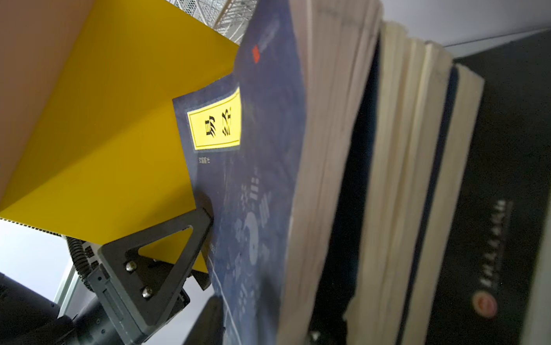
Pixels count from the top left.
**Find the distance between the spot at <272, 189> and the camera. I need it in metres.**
Its depth is about 0.083 metres.

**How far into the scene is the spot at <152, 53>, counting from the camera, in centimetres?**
The camera is 21.6 centimetres from the spot at <152, 53>.

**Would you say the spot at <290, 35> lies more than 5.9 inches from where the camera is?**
nope

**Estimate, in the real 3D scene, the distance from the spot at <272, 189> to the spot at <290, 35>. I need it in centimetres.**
Just about 4.3 centimetres.

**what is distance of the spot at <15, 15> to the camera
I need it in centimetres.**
Estimated at 11.7 centimetres.

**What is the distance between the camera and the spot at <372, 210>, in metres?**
Its depth is about 0.081 metres.

